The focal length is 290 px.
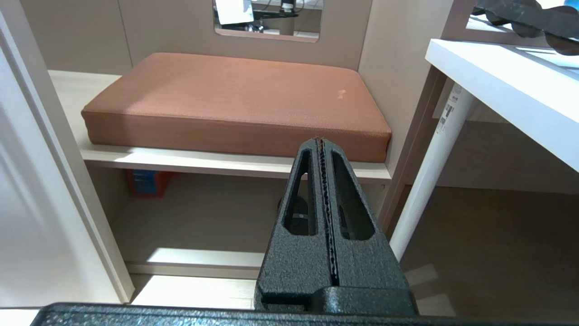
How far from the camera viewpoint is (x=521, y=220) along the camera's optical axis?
1153mm

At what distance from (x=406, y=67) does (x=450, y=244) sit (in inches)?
28.55

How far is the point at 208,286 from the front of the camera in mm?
838

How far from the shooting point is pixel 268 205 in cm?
102.0

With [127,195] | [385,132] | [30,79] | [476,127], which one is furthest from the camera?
[476,127]

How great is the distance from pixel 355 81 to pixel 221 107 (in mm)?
428

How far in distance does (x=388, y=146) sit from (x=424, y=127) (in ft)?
0.371

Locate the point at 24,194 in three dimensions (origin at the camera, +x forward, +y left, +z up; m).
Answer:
(0.548, 0.502, -0.052)

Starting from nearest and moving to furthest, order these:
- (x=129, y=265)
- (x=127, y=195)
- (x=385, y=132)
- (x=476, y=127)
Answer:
1. (x=385, y=132)
2. (x=129, y=265)
3. (x=127, y=195)
4. (x=476, y=127)

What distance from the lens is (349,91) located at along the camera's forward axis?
795mm

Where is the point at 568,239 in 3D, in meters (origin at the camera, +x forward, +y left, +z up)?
(1.106, -1.084, -0.279)

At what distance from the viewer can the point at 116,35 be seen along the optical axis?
35.57 inches

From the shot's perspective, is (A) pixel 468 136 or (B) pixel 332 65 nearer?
(B) pixel 332 65

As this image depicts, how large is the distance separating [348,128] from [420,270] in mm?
592

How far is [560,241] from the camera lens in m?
1.093

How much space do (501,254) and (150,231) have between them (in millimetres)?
1191

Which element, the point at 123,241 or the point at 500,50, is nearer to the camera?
the point at 500,50

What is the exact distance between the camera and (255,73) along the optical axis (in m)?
0.836

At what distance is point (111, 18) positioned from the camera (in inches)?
34.40

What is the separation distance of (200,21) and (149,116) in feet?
1.434

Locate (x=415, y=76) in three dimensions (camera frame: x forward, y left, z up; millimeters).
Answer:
(552, -242, 173)

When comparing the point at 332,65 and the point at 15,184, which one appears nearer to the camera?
the point at 15,184

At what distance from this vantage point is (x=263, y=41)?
0.927 m
